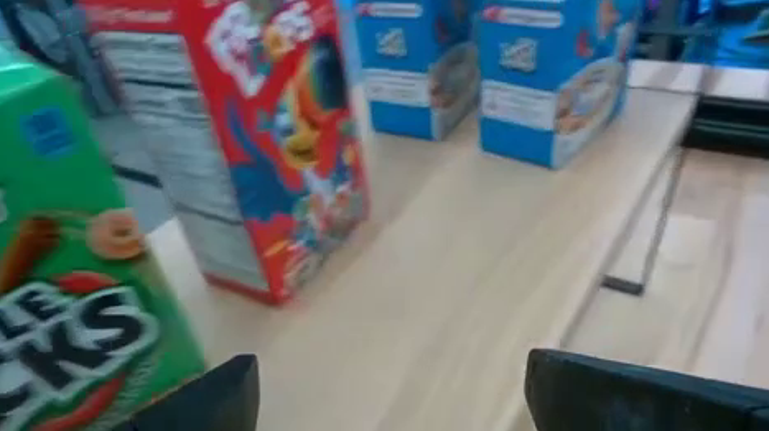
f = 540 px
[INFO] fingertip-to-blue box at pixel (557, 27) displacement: Right 76 mm, up 80 mm, forward 137 mm
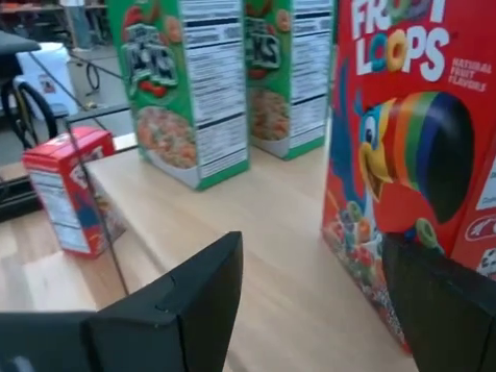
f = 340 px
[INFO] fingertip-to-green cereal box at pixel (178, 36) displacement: Left 60 mm, up 68 mm, forward 76 mm
